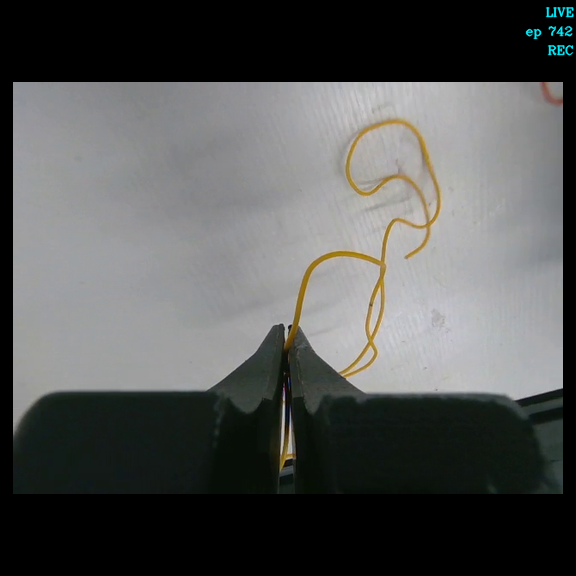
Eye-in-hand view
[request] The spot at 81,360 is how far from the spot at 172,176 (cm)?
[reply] approximately 16.9 centimetres
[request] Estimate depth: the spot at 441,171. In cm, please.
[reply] approximately 19.0 centimetres
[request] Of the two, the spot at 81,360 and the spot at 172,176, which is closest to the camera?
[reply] the spot at 172,176
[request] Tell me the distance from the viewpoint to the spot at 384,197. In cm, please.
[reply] approximately 19.9 centimetres
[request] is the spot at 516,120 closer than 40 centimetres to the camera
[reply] yes
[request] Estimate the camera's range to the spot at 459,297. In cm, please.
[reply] approximately 23.5 centimetres
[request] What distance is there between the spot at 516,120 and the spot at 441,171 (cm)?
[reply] approximately 4.2 centimetres
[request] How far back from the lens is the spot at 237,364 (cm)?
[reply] approximately 26.9 centimetres
